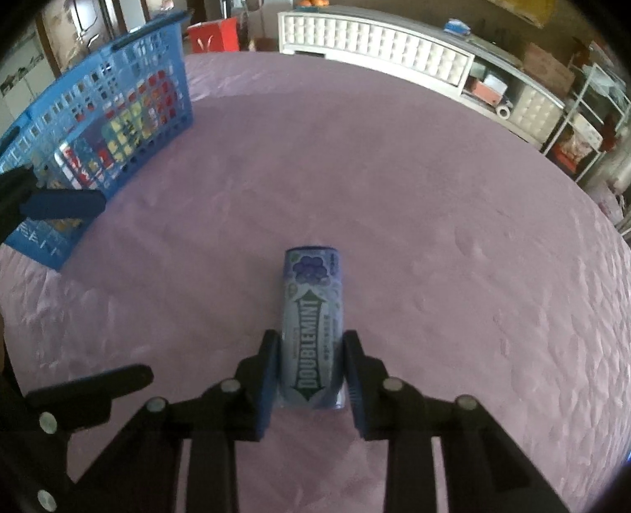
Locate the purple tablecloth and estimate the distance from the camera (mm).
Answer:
[392, 177], 194 mm

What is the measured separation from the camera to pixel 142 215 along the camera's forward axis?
0.570ft

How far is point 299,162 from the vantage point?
0.651 ft

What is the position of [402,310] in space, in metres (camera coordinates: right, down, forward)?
(0.052, 0.032, 0.144)

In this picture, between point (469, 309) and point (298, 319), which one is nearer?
point (298, 319)

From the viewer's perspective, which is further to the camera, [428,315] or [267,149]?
[267,149]

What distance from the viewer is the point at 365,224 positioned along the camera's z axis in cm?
17.1

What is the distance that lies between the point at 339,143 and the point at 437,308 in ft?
0.52

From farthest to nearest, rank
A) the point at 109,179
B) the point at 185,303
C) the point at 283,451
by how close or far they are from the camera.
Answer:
the point at 109,179 > the point at 185,303 > the point at 283,451

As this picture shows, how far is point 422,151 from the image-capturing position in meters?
0.21

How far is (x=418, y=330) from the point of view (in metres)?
0.14

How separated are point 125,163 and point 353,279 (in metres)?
0.22

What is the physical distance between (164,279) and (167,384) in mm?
69

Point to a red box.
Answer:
[214, 34]

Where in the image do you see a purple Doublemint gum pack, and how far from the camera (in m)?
(311, 305), 0.121 m

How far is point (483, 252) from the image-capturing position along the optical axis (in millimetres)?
165

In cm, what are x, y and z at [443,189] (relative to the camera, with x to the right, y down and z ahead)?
(10.8, -5.8, 19.1)

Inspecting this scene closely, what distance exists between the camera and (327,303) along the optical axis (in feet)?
0.40

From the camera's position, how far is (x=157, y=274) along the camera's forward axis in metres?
0.15

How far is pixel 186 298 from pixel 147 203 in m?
0.10
